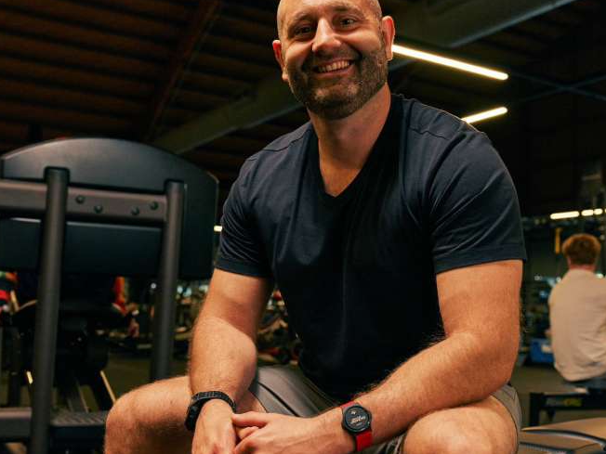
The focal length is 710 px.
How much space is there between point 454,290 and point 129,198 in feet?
4.03

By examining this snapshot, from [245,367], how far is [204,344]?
83mm

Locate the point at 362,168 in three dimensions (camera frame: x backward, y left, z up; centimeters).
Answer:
(-120, -10, 10)

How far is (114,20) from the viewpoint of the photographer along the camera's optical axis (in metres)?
8.21

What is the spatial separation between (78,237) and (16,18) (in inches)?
269

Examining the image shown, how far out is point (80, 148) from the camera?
1996 mm

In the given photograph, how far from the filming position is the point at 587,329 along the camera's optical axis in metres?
3.49

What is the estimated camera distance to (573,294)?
362 cm

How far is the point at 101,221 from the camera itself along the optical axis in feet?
6.56

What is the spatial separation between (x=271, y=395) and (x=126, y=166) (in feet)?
3.50

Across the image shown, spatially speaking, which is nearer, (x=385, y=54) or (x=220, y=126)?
(x=385, y=54)

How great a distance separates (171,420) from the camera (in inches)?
42.2

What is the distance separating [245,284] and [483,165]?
497 mm

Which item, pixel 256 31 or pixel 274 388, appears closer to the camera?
pixel 274 388

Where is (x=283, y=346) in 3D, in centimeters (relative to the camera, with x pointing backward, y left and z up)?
(-717, 19, -122)

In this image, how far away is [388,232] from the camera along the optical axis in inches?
43.8

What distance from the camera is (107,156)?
2.03 metres

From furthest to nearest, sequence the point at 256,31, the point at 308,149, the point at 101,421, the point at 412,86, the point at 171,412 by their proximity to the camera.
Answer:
the point at 412,86, the point at 256,31, the point at 101,421, the point at 308,149, the point at 171,412

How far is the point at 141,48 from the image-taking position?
344 inches

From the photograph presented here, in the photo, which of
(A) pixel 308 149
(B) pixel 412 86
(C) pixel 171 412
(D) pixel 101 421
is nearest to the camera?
(C) pixel 171 412

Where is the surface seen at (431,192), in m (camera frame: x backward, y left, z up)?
(-1.08, -0.20, 0.05)

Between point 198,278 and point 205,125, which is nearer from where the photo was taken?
point 198,278

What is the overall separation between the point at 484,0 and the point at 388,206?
5.59 m
